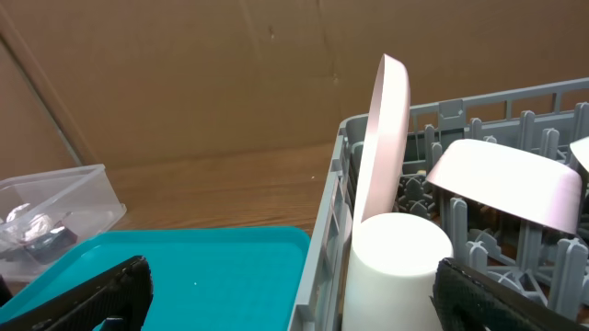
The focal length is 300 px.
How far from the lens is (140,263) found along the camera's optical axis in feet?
0.293

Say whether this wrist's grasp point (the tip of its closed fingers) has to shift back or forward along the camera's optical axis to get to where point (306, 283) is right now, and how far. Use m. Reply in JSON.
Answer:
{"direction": "forward", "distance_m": 0.098}

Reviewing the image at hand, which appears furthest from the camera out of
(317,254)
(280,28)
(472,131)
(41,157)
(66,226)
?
(41,157)

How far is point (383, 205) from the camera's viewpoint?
210 mm

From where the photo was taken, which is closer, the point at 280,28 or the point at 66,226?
the point at 66,226

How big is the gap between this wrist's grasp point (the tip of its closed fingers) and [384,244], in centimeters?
9.7

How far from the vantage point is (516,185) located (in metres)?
0.225

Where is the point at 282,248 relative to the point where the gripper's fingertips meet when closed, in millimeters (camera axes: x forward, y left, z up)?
(285, 12, -73)

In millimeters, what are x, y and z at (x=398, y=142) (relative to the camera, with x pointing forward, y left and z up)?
(210, -75, 15)

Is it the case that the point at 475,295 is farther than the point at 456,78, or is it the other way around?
the point at 456,78

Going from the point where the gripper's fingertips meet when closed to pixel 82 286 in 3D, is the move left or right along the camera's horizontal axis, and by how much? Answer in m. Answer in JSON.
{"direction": "left", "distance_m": 0.050}

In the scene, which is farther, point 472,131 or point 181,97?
point 181,97

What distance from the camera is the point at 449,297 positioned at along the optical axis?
0.087 metres

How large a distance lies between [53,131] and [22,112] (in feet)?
0.296

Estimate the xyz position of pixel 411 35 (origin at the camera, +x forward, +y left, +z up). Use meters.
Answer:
(0.509, -0.206, 0.221)

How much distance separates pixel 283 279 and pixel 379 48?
1.401 ft

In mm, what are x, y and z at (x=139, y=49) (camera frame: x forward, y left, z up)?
(681, 350, 264)

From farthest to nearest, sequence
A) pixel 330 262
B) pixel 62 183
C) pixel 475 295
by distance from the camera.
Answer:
1. pixel 62 183
2. pixel 330 262
3. pixel 475 295

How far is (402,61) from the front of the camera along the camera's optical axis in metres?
0.533

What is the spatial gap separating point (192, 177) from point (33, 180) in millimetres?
335

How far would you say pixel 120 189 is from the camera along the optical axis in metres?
0.722

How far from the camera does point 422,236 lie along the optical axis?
0.173 meters

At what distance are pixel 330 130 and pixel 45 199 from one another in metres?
0.646

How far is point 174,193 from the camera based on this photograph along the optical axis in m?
0.623

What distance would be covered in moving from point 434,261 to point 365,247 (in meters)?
0.037

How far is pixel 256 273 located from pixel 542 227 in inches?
10.96

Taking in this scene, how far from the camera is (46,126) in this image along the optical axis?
0.906m
